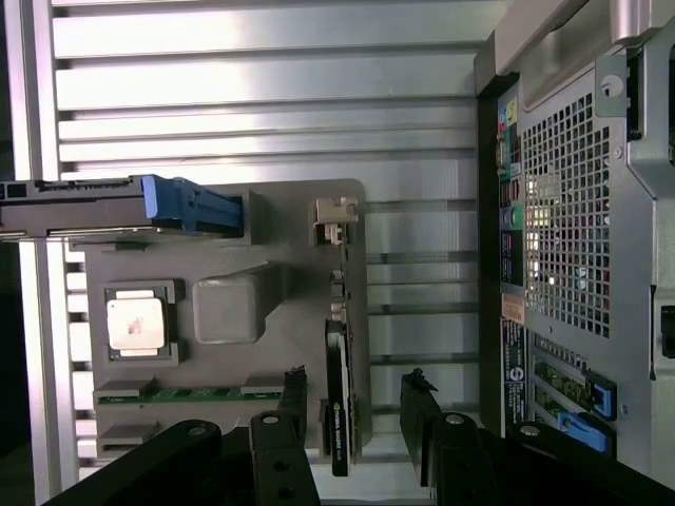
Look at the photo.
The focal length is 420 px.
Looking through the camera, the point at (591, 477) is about 7.9 cm away.
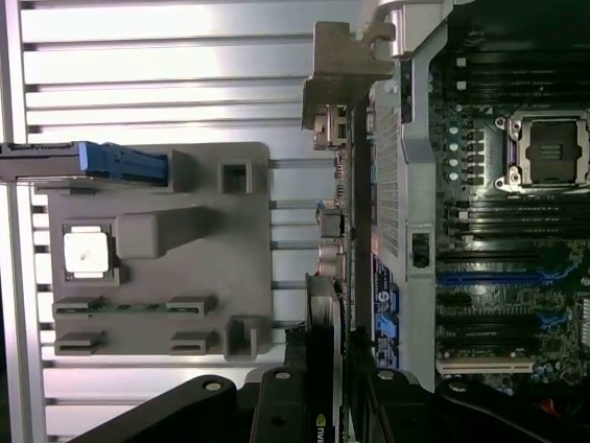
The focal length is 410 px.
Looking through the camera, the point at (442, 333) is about 38.5 cm away.
